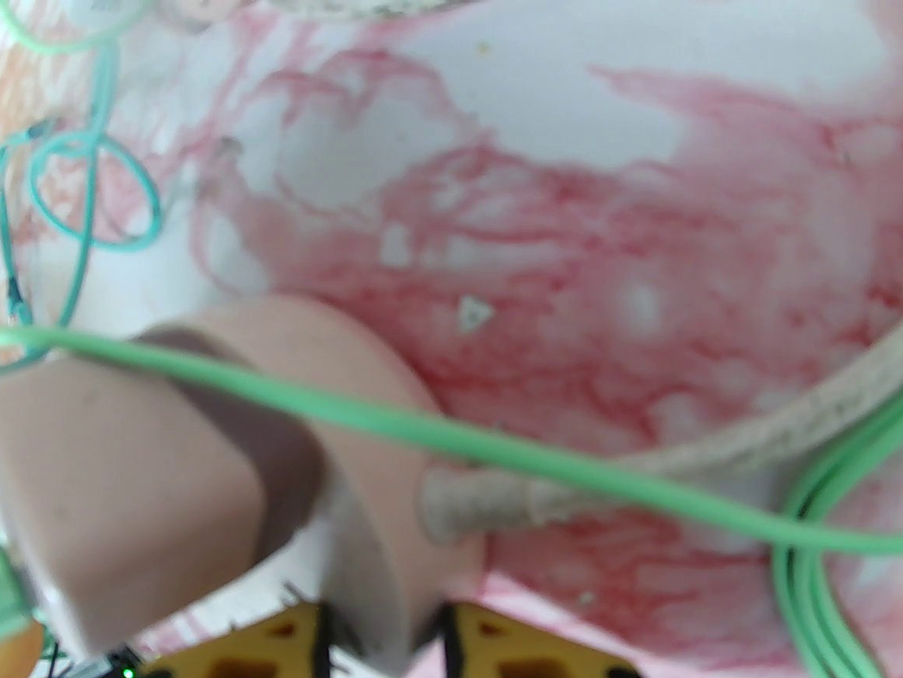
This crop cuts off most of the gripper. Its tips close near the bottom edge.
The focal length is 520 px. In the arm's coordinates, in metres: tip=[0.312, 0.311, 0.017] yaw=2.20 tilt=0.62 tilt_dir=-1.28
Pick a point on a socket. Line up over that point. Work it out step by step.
Socket: at (376, 528)
Going straight down, the gripper lands at: (404, 633)
Gap right in the image ≈ -0.001 m
Gap up in the image ≈ 0.028 m
Image right, in the arm's axes = (cos(yaw), sin(yaw)) = (cos(2.20), sin(2.20)) = (-0.589, 0.808)
Image up, in the arm's axes = (-sin(yaw), cos(yaw)) = (-0.808, -0.589)
Move = gap right × image right + gap up × image up = -0.001 × (-0.589, 0.808) + 0.028 × (-0.808, -0.589) = (-0.022, -0.017) m
New position = tip + move = (0.312, 0.311) + (-0.022, -0.017) = (0.290, 0.294) m
Distance to move = √((-0.022)² + (-0.017)²) = 0.028 m
Lined up already (within 0.02 m)? 0.028 ≥ 0.02, so no
